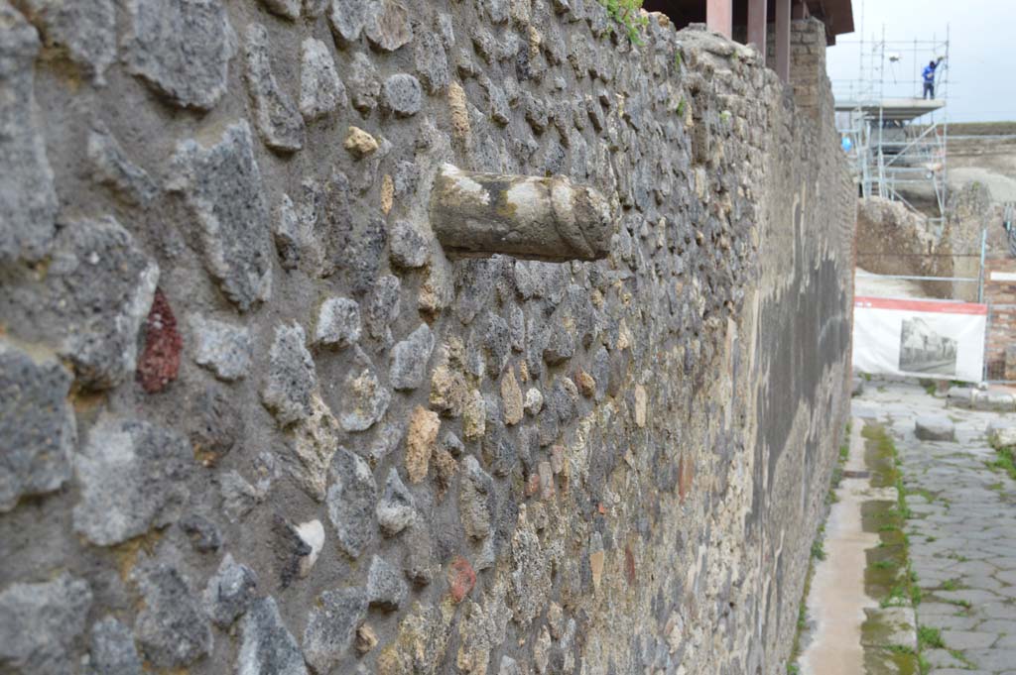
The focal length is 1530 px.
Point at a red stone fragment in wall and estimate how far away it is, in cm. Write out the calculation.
Position in the image: (160, 347)
Edge pixels: (154, 393), (161, 289)
Span in pixels = sqrt((161 - 154)^2 + (393 - 289)^2) = 104 px
Physical span ≈ 11.9 cm
Depth = focal length * physical span / span in pixels = 1530 * 11.9 / 104 = 175.1 cm
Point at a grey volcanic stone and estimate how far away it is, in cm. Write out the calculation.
Position in the image: (228, 213)
Edge pixels: (212, 146), (251, 306)
Span in pixels = sqrt((251 - 212)^2 + (306 - 146)^2) = 165 px
Physical span ≈ 19.2 cm
Depth = focal length * physical span / span in pixels = 1530 * 19.2 / 165 = 178.0 cm
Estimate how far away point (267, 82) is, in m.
1.802
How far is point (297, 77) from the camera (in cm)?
182.2
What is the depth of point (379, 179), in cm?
188.2
